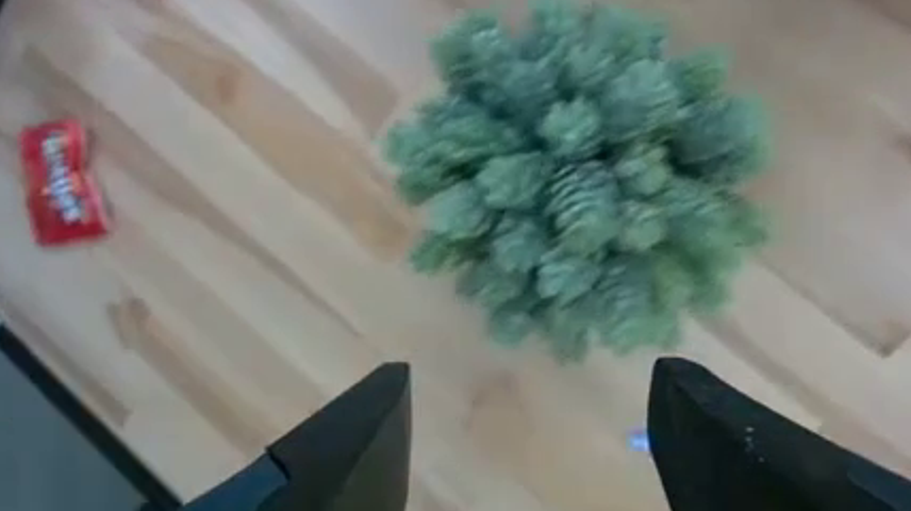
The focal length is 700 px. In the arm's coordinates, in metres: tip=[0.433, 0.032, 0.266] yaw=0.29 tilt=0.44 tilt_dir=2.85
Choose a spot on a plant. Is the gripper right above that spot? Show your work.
Plant: pixel (580, 171)
Going straight down, the gripper lands at: (675, 288)
Gap right in the picture ≈ -0.030 m
Gap up in the picture ≈ 0.041 m
Picture right, in the arm's axes = (cos(yaw), sin(yaw)) = (cos(0.29), sin(0.29)) = (0.958, 0.286)
Picture up, in the arm's axes = (-sin(yaw), cos(yaw)) = (-0.286, 0.958)
Move = gap right * picture right + gap up * picture up = -0.030 * (0.958, 0.286) + 0.041 * (-0.286, 0.958) = (-0.040, 0.031) m
Target = tip + move = (0.433, 0.032) + (-0.040, 0.031) = (0.393, 0.063) m
Length of the move = sqrt((-0.040)^2 + 0.031^2) = 0.051 m
Lined up (within 0.02 m)? 0.051 >= 0.02, so no
